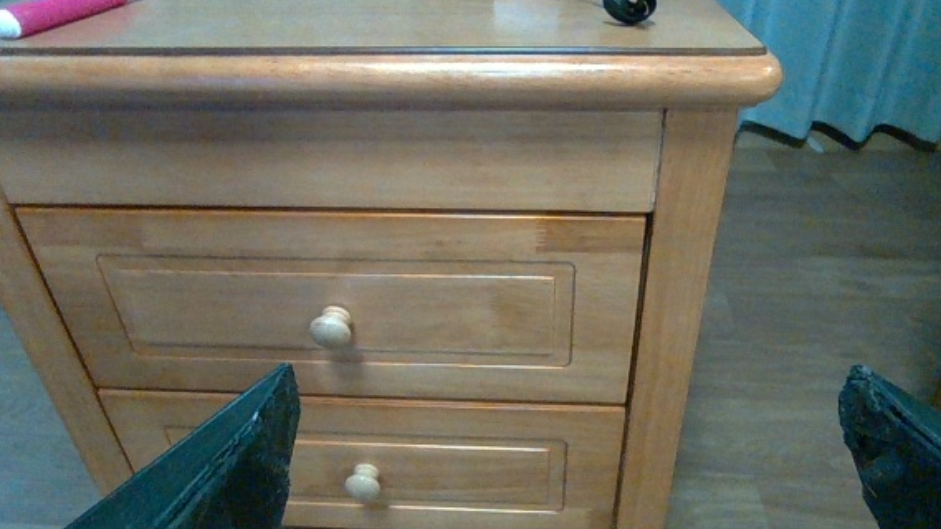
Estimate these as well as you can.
Tell me how much farther the gripper must advance to line up with the top drawer at (334, 306). Answer: 25.3 centimetres
How far left or right of the fingertips is the top drawer at (334, 306)? Answer: left 11.3 centimetres
